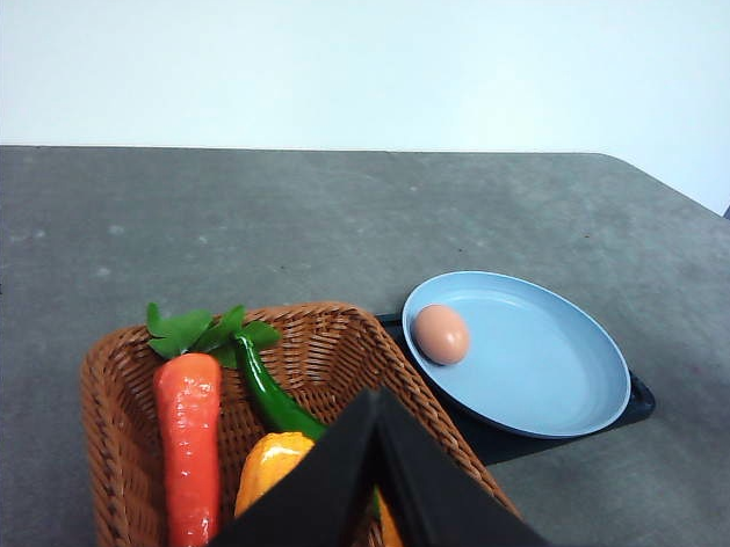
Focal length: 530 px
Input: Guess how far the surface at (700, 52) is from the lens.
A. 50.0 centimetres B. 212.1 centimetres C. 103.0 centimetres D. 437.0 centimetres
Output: C. 103.0 centimetres
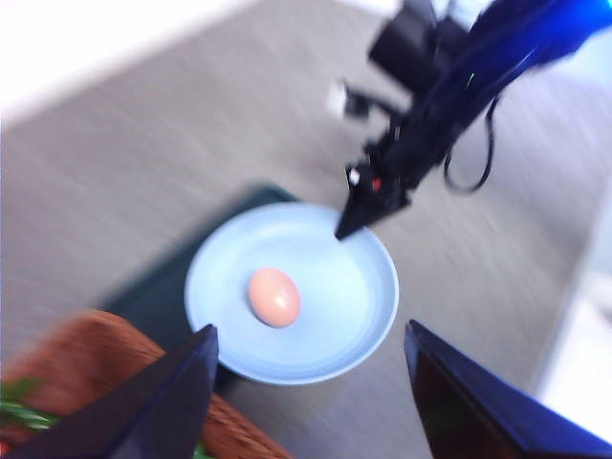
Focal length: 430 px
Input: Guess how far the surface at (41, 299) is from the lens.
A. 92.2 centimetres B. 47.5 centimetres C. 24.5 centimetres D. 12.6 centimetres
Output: B. 47.5 centimetres
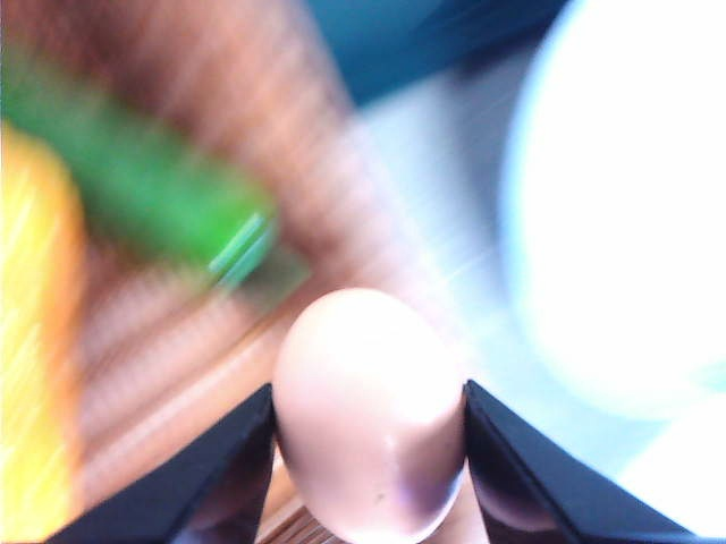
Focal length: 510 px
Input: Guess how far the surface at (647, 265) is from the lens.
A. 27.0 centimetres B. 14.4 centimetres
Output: A. 27.0 centimetres
